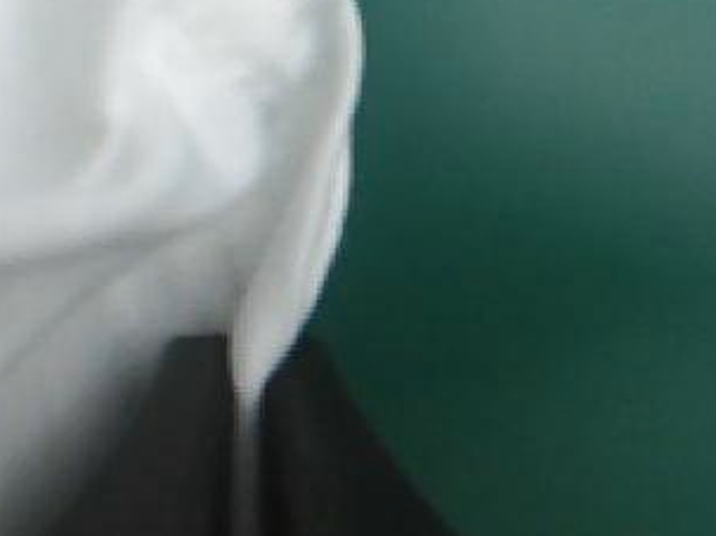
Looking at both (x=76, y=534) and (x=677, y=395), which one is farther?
(x=677, y=395)

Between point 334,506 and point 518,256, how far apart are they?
1.57 inches

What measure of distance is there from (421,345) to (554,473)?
2.0cm

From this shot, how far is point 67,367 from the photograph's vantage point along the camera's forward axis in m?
0.119

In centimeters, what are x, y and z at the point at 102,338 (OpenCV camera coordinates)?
(-2.6, 0.7, 11.8)

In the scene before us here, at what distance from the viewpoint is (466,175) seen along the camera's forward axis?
0.116m

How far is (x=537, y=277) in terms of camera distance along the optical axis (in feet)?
0.396

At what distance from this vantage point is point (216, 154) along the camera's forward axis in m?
0.109

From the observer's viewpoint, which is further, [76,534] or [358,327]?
[358,327]

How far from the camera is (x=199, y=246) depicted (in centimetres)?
11.5

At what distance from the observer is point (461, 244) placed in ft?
0.391

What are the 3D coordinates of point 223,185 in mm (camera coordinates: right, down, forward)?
(-13, -8, 110)

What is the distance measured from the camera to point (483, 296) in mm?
121

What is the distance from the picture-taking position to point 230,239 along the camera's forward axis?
115mm

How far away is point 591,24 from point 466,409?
42 millimetres

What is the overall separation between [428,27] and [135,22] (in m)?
0.028

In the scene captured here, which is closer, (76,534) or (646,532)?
(76,534)

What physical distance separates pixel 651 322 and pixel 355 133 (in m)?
0.035

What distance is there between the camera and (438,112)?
0.113 m

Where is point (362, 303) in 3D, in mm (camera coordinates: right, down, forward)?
(0, 4, 121)

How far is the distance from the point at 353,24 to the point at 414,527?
45 millimetres
